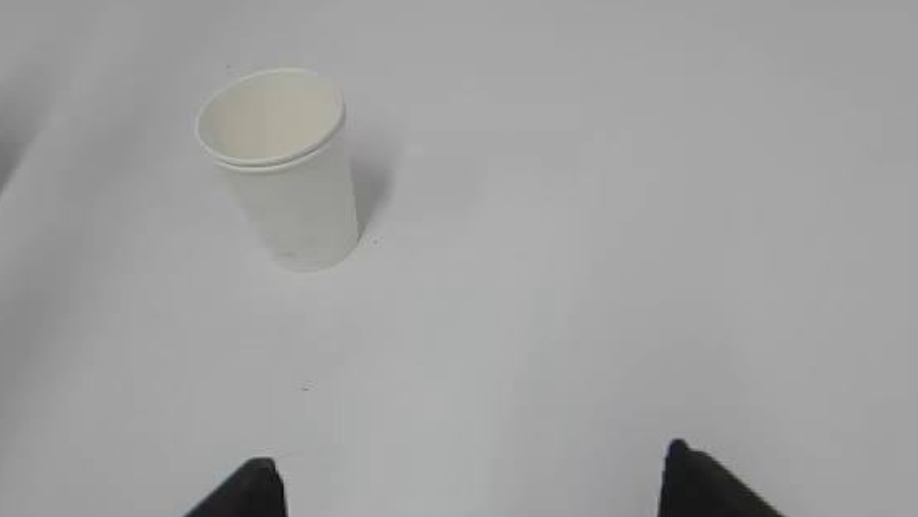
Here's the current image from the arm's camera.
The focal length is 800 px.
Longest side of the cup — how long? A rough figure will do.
4 inches
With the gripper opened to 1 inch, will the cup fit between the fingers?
No
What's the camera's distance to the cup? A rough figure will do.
15 inches
